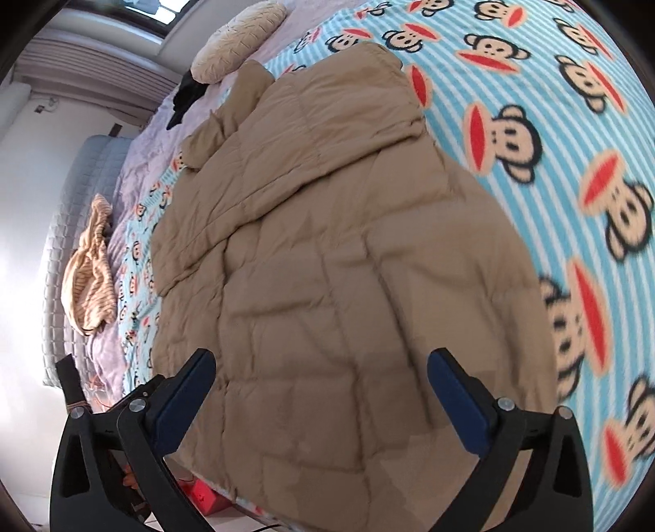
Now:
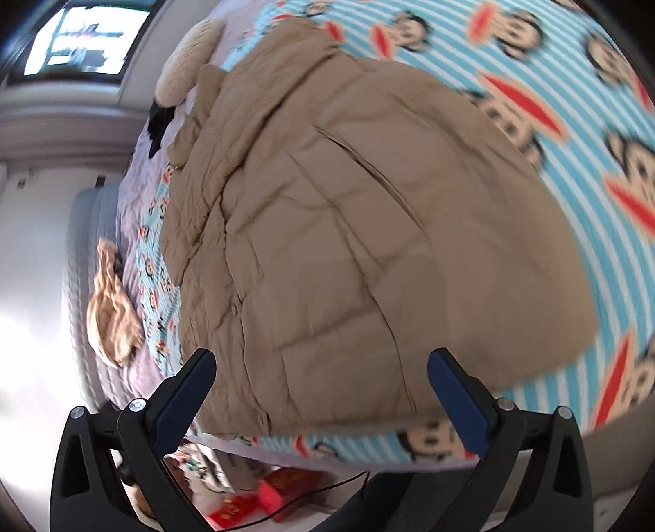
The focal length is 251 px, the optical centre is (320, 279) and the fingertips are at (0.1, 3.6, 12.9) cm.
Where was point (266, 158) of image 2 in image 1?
[290, 240]
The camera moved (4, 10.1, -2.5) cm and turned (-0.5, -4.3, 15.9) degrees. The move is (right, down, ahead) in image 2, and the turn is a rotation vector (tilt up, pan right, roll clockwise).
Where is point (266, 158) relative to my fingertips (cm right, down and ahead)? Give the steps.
In image 1: (290, 240)
Lens distortion: too large to triangulate
Estimated depth ≈ 24.4 cm
Right of the camera ≈ -5.9 cm
Down from the camera ≈ -13.0 cm
Offset = (right, down, depth) − fingertips = (-5.9, -13.0, 24.4) − (0.1, 3.6, 12.9) = (-6.0, -16.6, 11.5) cm
Would closing now pinch that exact spot? no
